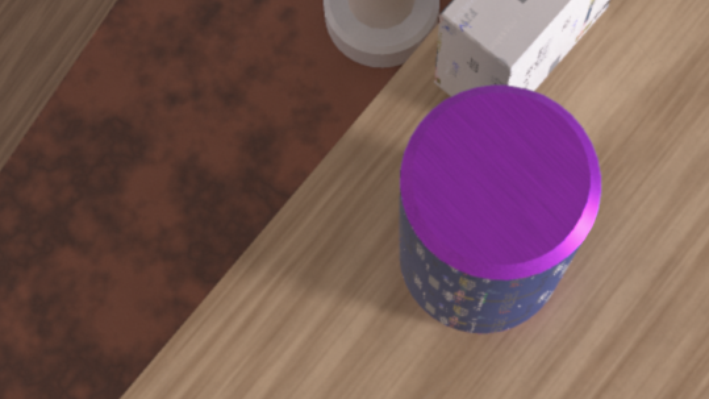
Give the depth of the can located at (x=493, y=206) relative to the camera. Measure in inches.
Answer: The can located at (x=493, y=206) sits about 18.4 in away.
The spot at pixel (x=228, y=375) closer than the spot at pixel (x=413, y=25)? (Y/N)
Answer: Y
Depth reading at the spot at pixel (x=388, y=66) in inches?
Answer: I'd estimate 39.7 in.
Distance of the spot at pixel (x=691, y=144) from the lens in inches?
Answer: I'd say 23.5 in.
